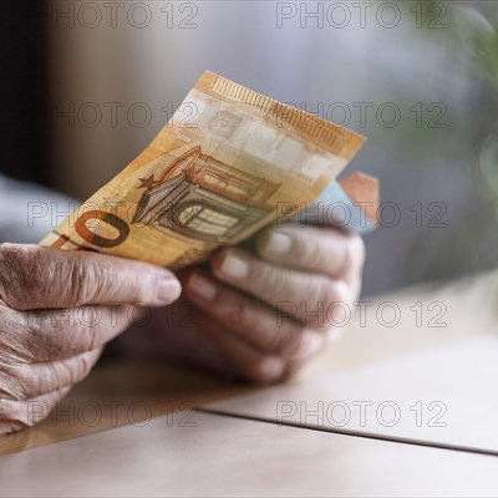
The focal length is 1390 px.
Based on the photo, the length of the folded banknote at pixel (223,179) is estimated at 138mm.
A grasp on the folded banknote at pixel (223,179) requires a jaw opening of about 68mm.
